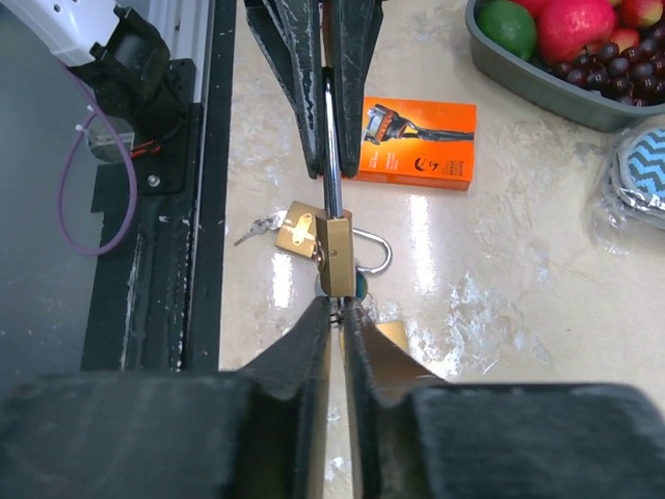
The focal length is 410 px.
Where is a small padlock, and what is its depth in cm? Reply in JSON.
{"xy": [296, 236], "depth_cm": 45.0}
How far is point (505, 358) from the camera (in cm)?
40.4
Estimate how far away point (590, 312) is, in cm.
40.9
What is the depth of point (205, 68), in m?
0.558
